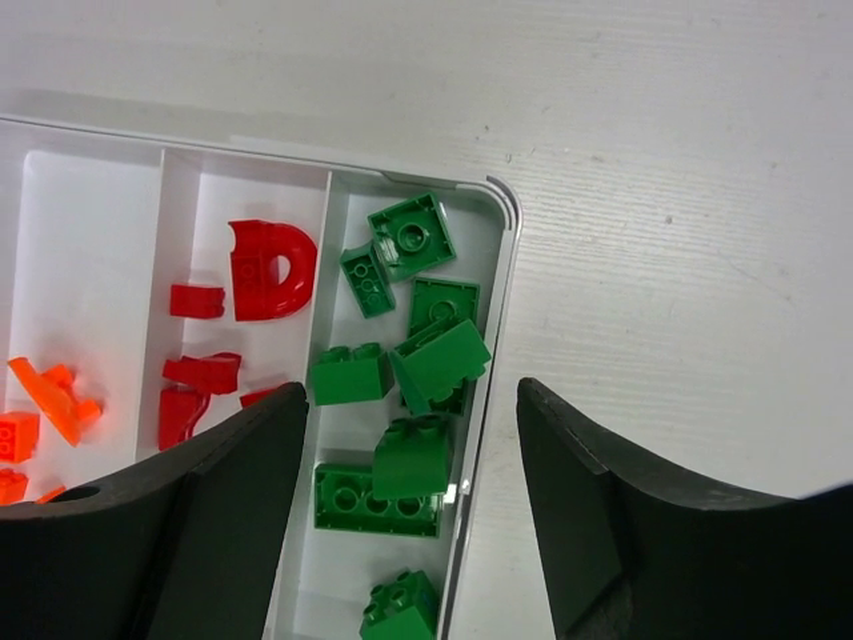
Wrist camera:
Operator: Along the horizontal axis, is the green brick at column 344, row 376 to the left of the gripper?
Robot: yes
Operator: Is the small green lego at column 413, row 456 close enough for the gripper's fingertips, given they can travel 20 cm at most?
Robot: yes
